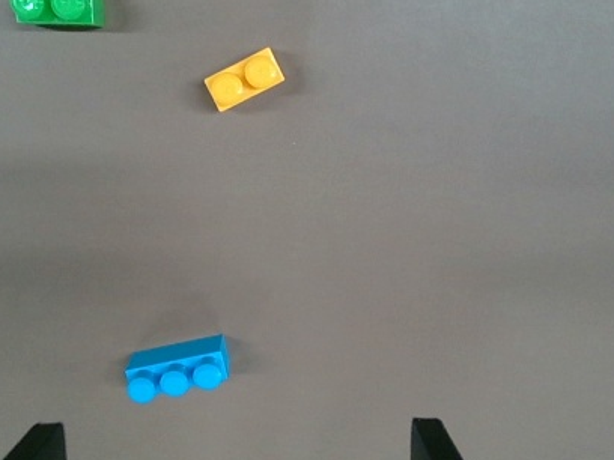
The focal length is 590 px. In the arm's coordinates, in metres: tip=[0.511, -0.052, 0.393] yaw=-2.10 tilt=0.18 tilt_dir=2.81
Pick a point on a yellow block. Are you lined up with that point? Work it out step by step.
Yellow block: pixel (249, 77)
Spot straight below the gripper: (251, 166)
Error right in the picture ≈ 0.002 m
Error up in the picture ≈ 0.084 m
Picture right, in the arm's axes = (cos(yaw), sin(yaw)) = (cos(-2.10), sin(-2.10)) = (-0.505, -0.863)
Picture up, in the arm's axes = (-sin(yaw), cos(yaw)) = (0.863, -0.505)
Move = error right × picture right + error up × picture up = 0.002 × (-0.505, -0.863) + 0.084 × (0.863, -0.505) = (0.071, -0.044) m
New position = tip + move = (0.511, -0.052) + (0.071, -0.044) = (0.582, -0.096) m
Length of the move = √(0.071² + (-0.044)²) = 0.084 m
Lined up (within 0.02 m)? 0.084 ≥ 0.02, so no
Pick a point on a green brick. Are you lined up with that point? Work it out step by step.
Green brick: pixel (54, 5)
Spot straight below the gripper: (251, 166)
Error right in the picture ≈ -0.149 m
Error up in the picture ≈ 0.144 m
Picture right, in the arm's axes = (cos(yaw), sin(yaw)) = (cos(-2.10), sin(-2.10)) = (-0.505, -0.863)
Picture up, in the arm's axes = (-sin(yaw), cos(yaw)) = (0.863, -0.505)
Move = error right × picture right + error up × picture up = -0.149 × (-0.505, -0.863) + 0.144 × (0.863, -0.505) = (0.200, 0.056) m
New position = tip + move = (0.511, -0.052) + (0.200, 0.056) = (0.711, 0.004) m
Length of the move = √(0.200² + 0.056²) = 0.208 m
Lined up (within 0.02 m)? 0.208 ≥ 0.02, so no
